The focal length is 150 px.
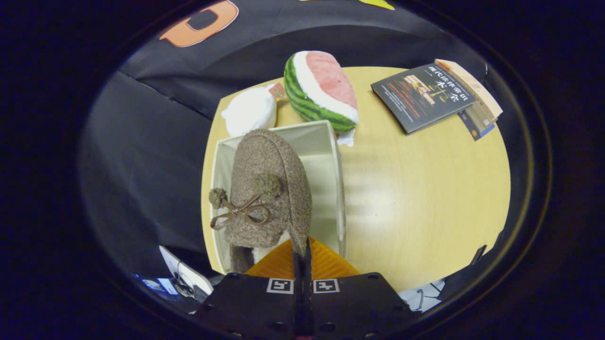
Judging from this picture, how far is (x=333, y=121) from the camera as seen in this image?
267 millimetres

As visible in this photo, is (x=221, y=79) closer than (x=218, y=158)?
No

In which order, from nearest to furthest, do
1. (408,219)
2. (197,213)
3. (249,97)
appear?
(408,219) < (249,97) < (197,213)

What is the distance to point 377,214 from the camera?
11.23 inches

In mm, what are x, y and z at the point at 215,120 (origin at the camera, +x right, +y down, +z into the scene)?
(-366, -240, 493)

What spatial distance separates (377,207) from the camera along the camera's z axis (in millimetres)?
288

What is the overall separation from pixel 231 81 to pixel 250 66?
0.426ft

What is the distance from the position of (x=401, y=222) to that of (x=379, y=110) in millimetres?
316

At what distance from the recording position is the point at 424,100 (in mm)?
236

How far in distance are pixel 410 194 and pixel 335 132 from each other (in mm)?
227

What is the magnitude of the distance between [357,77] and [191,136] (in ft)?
2.854

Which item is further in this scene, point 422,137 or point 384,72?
point 384,72

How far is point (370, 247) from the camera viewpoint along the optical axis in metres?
0.270

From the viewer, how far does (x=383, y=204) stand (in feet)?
0.942

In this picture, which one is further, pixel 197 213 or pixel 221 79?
pixel 197 213

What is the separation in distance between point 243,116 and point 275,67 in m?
0.367

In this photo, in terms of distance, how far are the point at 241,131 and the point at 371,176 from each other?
31.3 cm

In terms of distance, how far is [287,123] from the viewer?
0.385 meters

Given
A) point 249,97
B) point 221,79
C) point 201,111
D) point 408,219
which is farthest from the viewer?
point 201,111

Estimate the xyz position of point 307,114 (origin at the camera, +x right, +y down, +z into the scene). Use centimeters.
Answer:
(0.1, -13.1, 27.8)

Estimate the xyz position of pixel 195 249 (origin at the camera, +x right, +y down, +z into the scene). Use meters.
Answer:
(-0.746, 0.588, 0.674)

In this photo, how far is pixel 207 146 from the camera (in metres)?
0.468

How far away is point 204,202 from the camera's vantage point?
16.71 inches
